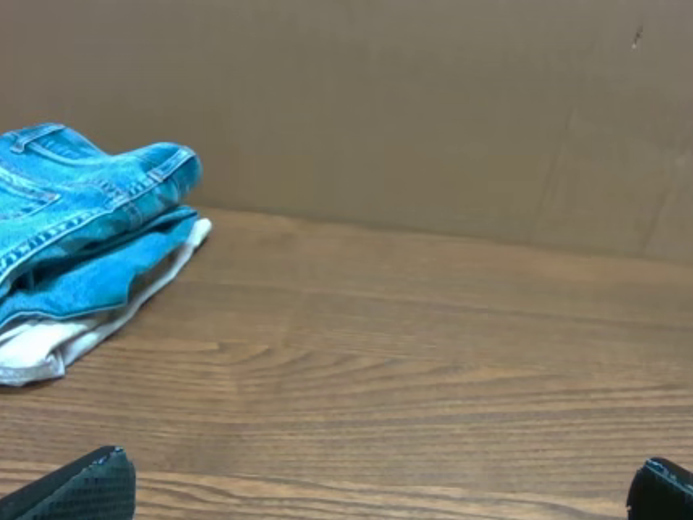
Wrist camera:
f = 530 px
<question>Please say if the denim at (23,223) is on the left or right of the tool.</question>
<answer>I'm going with left.</answer>
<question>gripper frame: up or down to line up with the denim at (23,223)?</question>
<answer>The gripper should go down.</answer>
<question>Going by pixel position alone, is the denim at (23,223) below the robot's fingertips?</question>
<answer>No.</answer>
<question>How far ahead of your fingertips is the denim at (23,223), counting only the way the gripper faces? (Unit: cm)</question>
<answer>25.9 cm forward.</answer>
